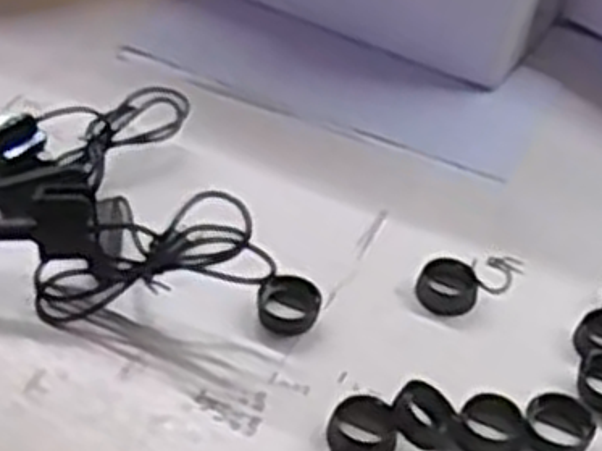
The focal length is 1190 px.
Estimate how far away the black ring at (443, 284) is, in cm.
55.9
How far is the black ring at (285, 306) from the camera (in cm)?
54.1
